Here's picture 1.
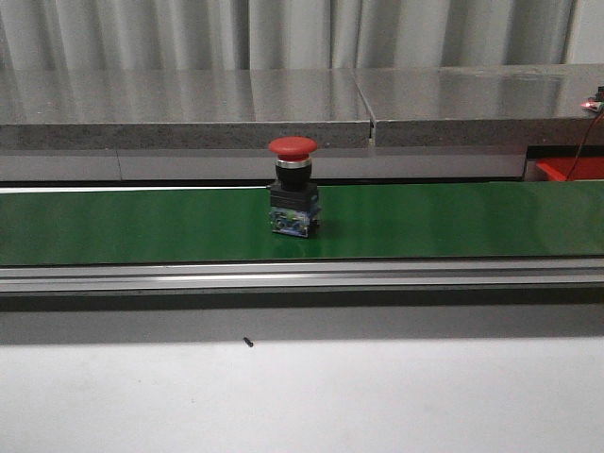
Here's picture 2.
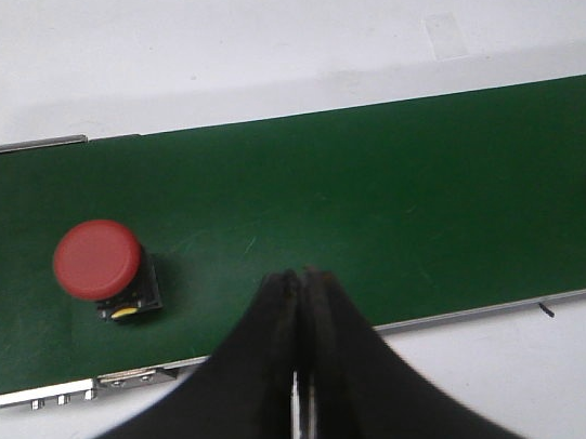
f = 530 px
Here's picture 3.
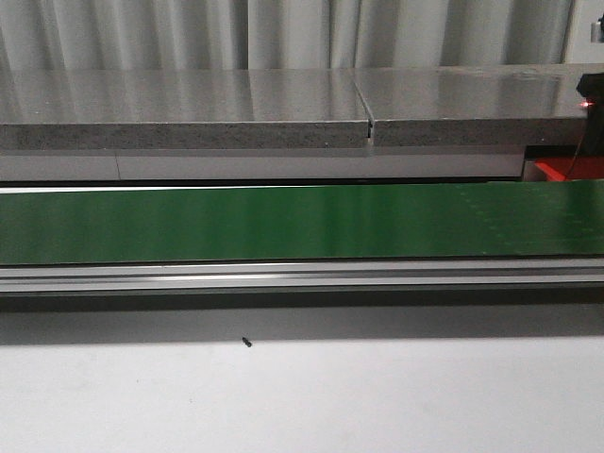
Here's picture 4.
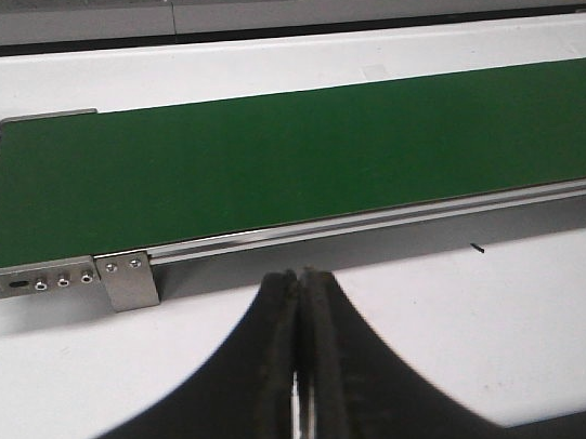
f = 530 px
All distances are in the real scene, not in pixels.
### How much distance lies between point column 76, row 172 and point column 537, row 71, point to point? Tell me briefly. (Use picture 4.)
About 424 mm apart.

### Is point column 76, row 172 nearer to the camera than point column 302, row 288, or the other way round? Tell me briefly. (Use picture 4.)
Point column 302, row 288 is nearer.

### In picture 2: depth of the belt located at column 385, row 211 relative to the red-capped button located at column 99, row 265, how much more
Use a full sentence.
The belt located at column 385, row 211 sits 76 mm further back.

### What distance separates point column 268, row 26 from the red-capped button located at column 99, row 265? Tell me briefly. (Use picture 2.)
They're about 285 mm apart.

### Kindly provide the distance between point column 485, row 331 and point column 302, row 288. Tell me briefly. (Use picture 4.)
About 333 mm apart.

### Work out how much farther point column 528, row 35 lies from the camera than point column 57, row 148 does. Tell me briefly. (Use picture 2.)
129 mm.

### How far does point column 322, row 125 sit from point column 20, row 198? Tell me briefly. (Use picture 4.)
~238 mm

